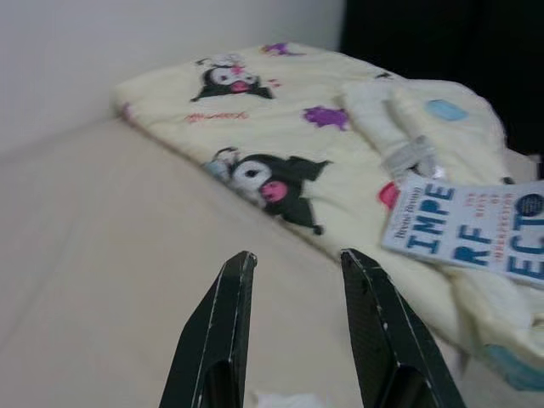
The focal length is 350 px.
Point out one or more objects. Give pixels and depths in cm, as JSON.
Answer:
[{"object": "white book", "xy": [472, 230], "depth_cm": 50.7}]

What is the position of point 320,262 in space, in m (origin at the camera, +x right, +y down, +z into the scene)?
(0.075, 0.096, 0.556)

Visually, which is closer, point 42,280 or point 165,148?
point 42,280

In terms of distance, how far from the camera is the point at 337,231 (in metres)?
0.559

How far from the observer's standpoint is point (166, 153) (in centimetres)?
77.1

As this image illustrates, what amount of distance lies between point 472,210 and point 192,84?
70.3 cm

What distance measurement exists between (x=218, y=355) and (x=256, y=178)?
1.892ft

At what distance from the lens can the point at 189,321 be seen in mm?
77

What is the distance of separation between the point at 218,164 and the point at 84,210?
25.9cm

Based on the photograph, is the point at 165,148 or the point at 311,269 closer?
the point at 311,269

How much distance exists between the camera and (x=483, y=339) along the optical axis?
43.2cm

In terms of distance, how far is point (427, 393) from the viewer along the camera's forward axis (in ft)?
0.208

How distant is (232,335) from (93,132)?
2.918ft

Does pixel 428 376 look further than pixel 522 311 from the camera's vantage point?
No

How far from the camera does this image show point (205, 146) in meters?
0.719

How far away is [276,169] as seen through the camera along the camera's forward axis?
0.648 m

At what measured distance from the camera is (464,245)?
495 millimetres

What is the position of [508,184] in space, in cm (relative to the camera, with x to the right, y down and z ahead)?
(39.5, -3.0, 58.0)
